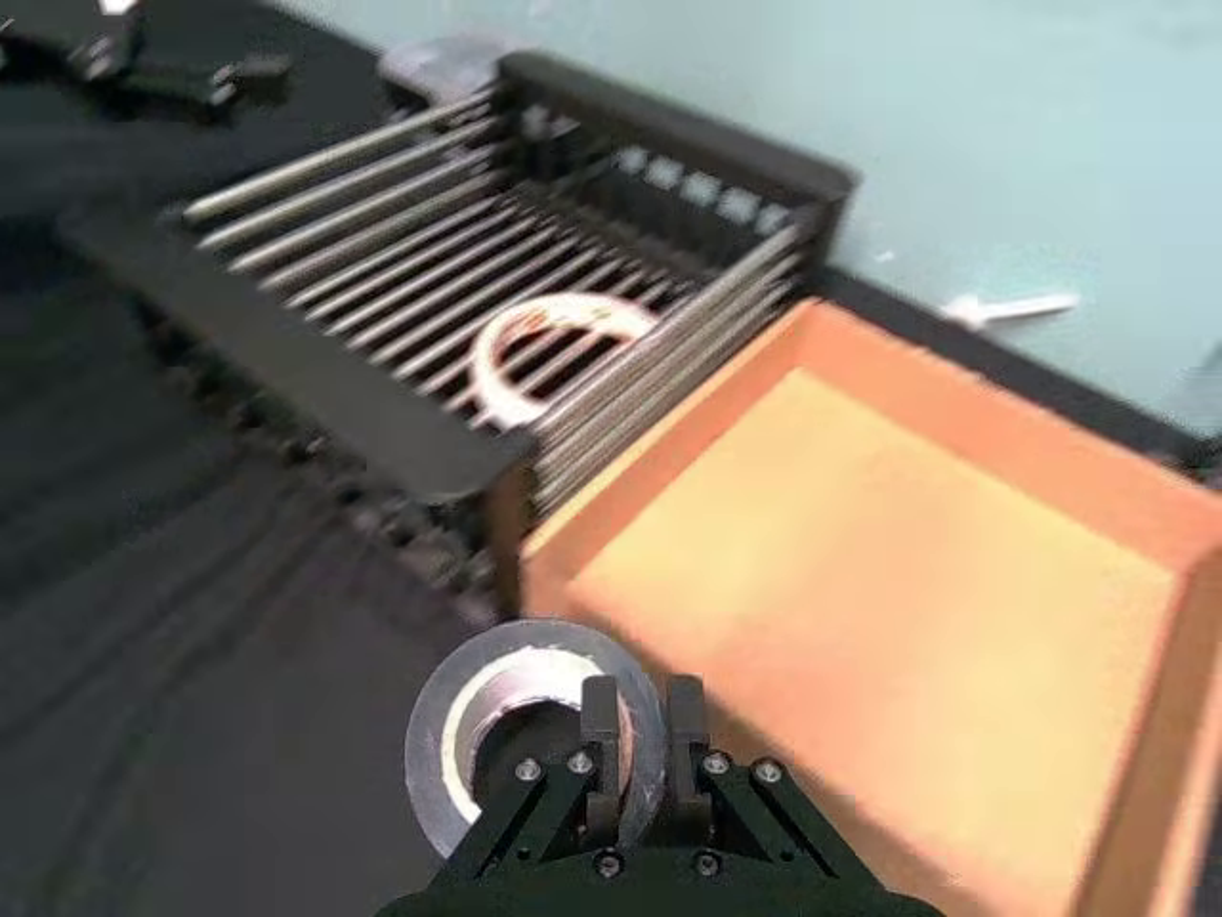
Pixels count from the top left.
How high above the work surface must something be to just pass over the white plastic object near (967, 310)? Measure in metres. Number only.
0.032
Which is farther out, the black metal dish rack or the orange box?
black metal dish rack
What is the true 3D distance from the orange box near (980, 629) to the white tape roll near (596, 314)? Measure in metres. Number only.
0.219
